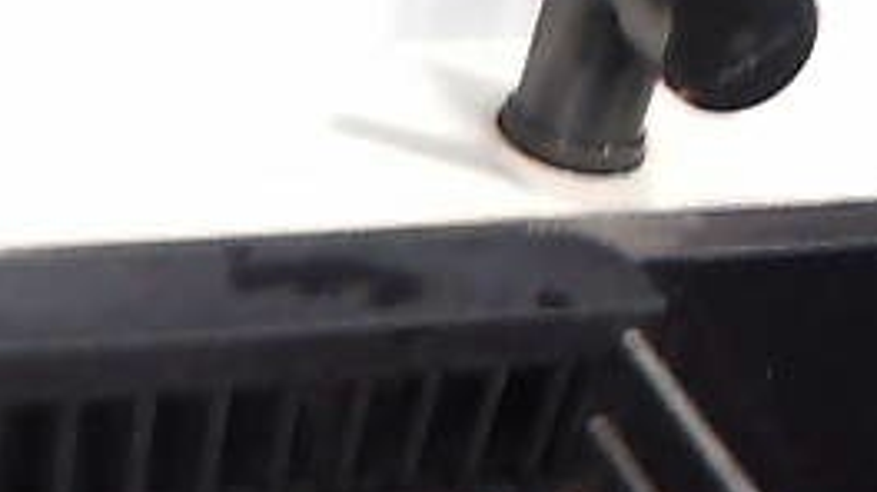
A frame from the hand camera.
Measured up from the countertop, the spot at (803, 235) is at 0 in.
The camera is 9 in above the countertop.
